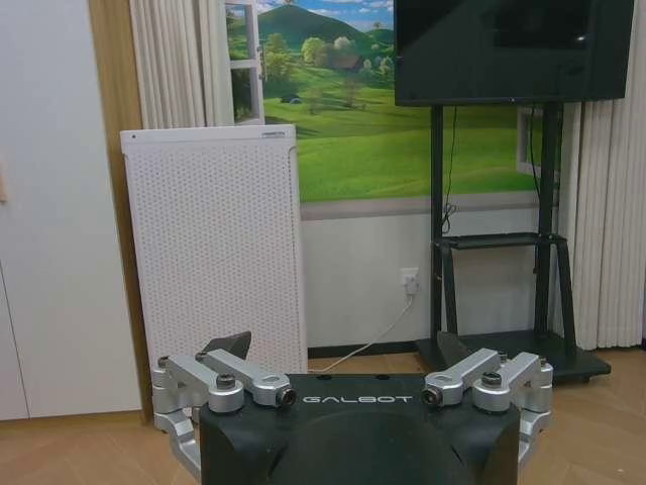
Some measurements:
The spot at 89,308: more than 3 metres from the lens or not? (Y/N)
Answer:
N
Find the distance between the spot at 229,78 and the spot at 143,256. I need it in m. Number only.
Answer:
0.82
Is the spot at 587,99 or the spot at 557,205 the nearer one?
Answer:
spot at 587,99
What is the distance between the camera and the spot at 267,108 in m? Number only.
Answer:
1.74
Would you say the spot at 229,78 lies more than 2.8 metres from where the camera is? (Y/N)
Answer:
N
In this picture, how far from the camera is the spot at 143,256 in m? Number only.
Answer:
1.31
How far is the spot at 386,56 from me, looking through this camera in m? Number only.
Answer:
1.73
